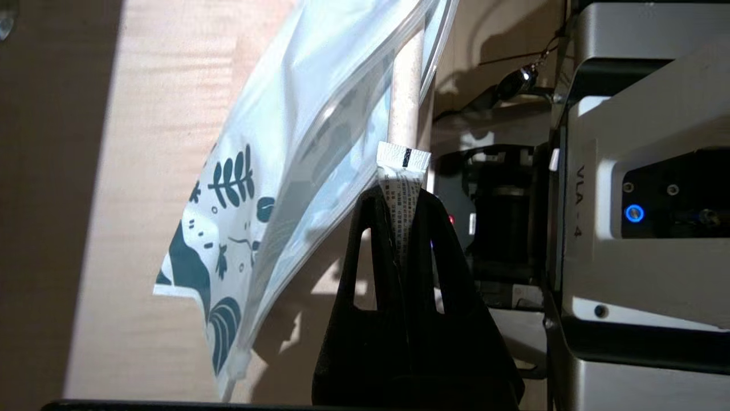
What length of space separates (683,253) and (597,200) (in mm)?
96

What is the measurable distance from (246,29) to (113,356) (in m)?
0.22

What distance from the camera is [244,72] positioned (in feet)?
0.78

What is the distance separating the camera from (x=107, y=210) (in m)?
0.23

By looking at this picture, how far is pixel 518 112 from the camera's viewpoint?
78.5 cm

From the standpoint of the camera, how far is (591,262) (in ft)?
0.95

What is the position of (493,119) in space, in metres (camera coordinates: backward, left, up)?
(-0.783, -0.273, 0.196)

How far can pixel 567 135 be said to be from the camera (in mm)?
349

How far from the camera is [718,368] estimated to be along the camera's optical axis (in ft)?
0.99

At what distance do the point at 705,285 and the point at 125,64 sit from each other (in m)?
0.36

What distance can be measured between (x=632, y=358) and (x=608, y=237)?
11.5 centimetres

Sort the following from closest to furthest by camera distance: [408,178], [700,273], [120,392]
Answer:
1. [408,178]
2. [700,273]
3. [120,392]

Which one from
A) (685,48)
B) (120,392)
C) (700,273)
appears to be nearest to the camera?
(700,273)

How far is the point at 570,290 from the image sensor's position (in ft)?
1.06

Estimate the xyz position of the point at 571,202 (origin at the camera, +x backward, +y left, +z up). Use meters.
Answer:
(-0.330, -0.186, 0.009)

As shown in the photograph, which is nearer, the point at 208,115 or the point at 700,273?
the point at 700,273

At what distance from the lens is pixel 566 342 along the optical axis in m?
0.32

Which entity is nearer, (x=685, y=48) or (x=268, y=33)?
(x=268, y=33)

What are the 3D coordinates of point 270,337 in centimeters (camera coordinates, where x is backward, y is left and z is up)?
(-22.6, 5.7, -7.6)

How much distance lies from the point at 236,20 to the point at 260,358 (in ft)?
0.71

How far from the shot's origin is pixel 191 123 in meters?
0.24

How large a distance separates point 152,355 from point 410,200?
20.7 cm

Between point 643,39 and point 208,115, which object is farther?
point 643,39
